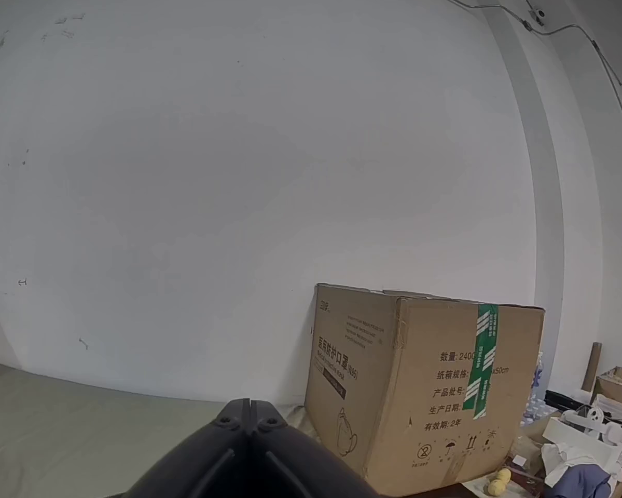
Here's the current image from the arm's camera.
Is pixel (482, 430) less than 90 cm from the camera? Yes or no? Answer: Yes.
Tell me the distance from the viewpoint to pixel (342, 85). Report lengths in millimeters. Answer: Around 1264 mm.
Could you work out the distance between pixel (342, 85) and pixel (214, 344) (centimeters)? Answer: It comes to 126.3 cm.
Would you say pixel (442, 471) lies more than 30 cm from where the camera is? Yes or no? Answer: Yes.
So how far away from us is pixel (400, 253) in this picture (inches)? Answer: Maybe 50.0 in.
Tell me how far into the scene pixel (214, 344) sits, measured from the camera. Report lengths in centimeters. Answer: I'd estimate 103.6 cm.
